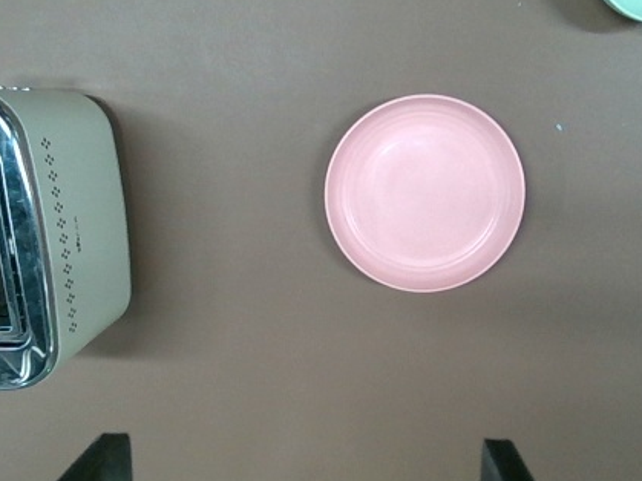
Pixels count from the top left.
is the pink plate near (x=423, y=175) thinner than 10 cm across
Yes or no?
no

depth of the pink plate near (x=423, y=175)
61.1 cm

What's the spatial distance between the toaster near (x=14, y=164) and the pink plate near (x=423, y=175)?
37.1 cm

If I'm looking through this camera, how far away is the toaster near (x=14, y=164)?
45.6 cm

